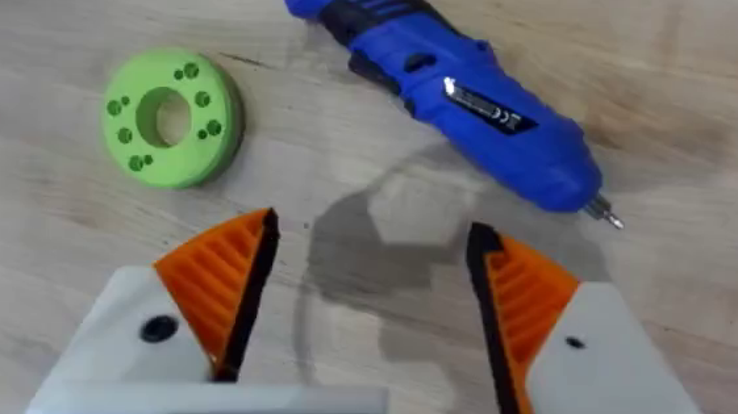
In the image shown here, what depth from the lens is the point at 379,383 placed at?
0.31m

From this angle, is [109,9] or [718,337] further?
[109,9]

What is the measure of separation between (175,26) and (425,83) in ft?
0.58

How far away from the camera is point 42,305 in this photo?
339 millimetres

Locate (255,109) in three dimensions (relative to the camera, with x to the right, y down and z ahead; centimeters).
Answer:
(-7.3, -6.3, 31.0)

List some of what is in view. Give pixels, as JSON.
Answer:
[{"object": "green ring-shaped disc", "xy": [172, 116]}]

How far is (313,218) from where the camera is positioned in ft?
1.01

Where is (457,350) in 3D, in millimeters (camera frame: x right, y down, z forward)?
(54, 89, 299)

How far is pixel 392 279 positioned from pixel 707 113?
0.20 m

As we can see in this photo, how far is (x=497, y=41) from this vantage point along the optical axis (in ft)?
0.94

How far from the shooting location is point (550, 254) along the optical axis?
28.8cm

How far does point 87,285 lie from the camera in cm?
33.3

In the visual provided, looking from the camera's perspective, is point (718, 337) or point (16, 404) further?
point (16, 404)

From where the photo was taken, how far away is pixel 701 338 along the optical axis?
279mm

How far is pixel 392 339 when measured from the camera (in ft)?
1.00

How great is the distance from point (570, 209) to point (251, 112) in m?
0.20

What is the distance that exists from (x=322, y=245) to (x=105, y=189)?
15.7cm

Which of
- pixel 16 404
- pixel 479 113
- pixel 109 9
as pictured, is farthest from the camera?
pixel 16 404
